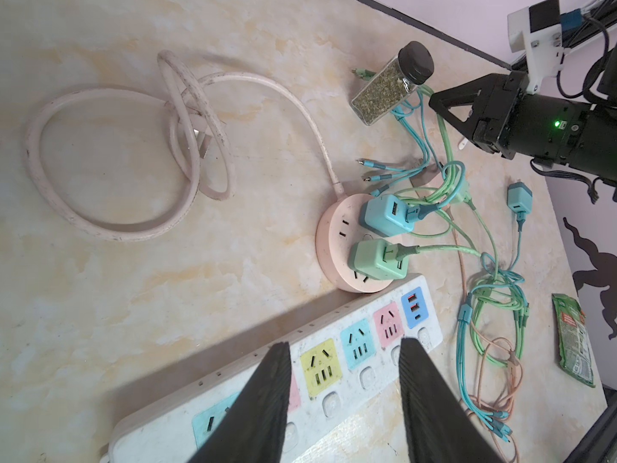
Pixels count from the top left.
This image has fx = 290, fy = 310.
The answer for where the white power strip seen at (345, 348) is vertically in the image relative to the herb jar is down.
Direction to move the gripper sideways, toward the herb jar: right.
